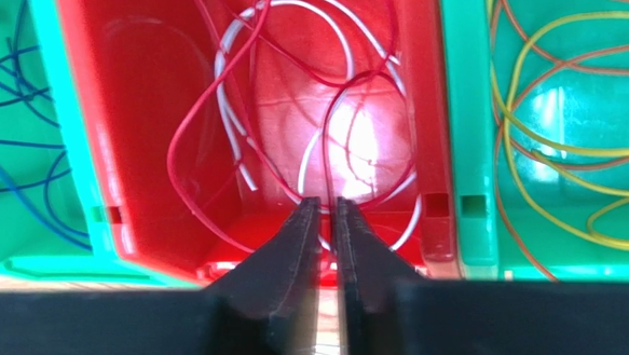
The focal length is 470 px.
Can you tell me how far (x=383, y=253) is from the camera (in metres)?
0.10

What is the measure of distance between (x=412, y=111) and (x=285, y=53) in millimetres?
99

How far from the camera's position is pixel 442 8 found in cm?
11.4

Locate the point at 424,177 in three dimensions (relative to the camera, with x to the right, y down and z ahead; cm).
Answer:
(3.1, 0.0, 12.8)

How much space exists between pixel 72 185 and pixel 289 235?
21.2 centimetres

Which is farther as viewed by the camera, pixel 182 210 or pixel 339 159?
pixel 339 159

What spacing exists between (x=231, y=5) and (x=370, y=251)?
0.16 metres

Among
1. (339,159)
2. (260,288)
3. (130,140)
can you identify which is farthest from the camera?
(339,159)

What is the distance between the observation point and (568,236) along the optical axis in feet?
0.55

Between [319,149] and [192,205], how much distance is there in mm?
64

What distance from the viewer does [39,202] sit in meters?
0.26

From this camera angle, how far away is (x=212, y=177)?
0.701ft

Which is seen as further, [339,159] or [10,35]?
[10,35]

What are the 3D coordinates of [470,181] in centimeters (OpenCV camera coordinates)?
(4.2, 0.1, 12.4)

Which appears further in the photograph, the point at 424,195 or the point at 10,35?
the point at 10,35

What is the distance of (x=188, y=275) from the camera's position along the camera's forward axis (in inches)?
7.78

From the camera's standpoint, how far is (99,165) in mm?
163

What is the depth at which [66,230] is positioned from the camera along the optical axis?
0.27 meters

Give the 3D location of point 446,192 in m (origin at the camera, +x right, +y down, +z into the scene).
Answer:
(0.036, 0.004, 0.127)

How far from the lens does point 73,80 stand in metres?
0.16

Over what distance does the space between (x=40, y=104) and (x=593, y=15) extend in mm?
270

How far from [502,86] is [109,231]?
0.525 ft

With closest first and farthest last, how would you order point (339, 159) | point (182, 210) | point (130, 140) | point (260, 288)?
point (260, 288), point (130, 140), point (182, 210), point (339, 159)
